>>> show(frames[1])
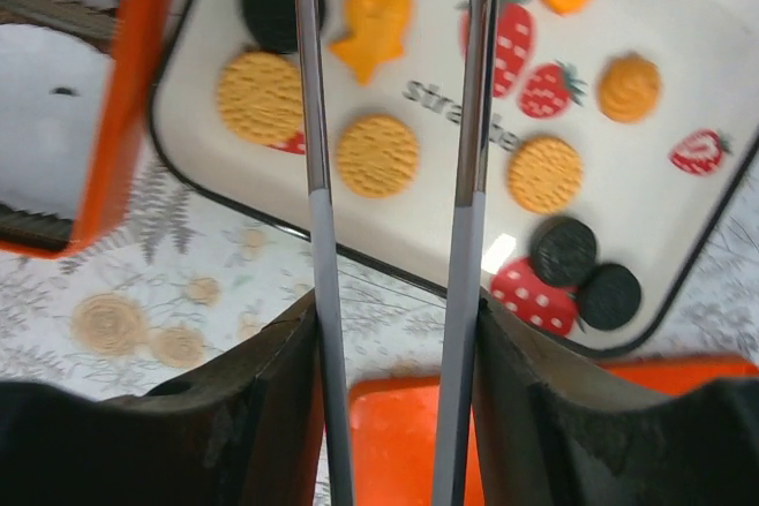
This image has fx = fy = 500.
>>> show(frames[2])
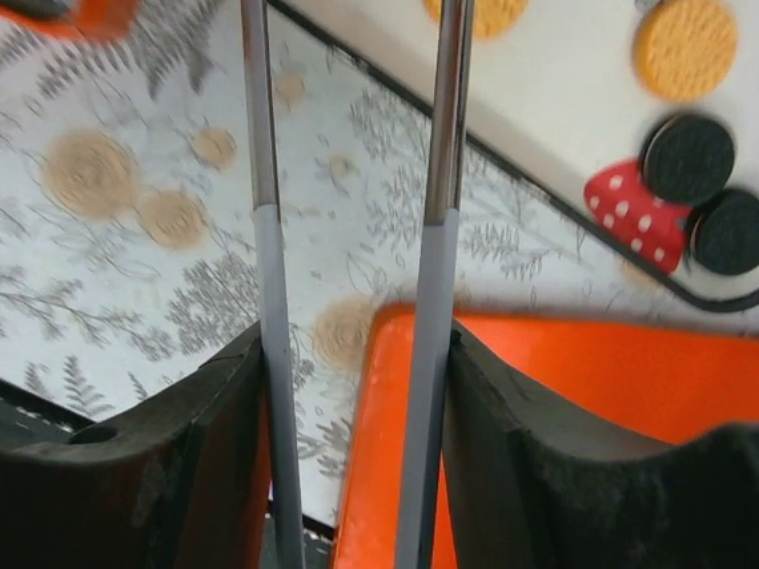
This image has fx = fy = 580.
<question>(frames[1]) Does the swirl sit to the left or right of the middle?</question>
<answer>right</answer>
